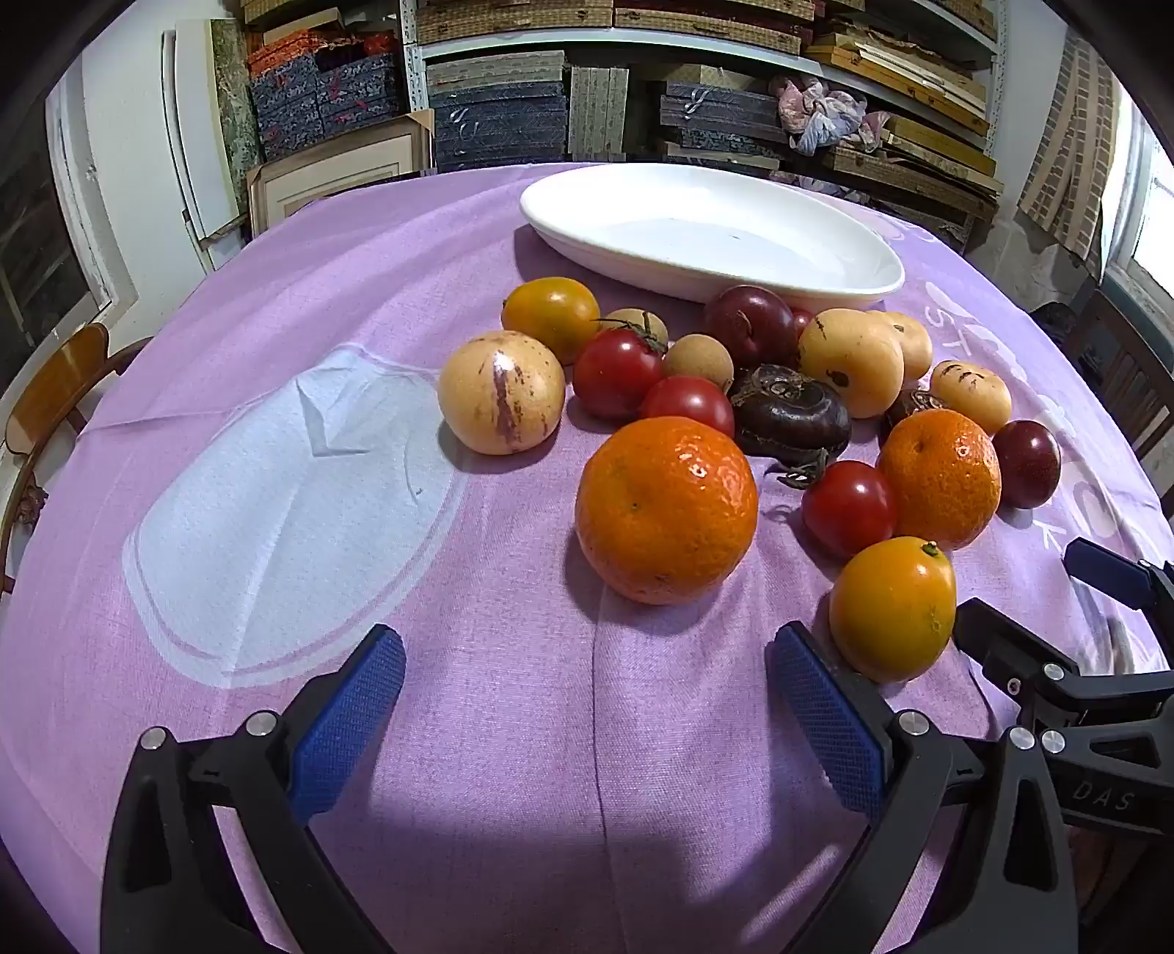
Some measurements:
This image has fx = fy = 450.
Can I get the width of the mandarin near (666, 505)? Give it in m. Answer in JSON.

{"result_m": 0.043}

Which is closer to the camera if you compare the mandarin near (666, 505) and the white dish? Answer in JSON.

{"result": "mandarin"}

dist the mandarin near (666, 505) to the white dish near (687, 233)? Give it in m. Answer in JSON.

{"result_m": 0.260}

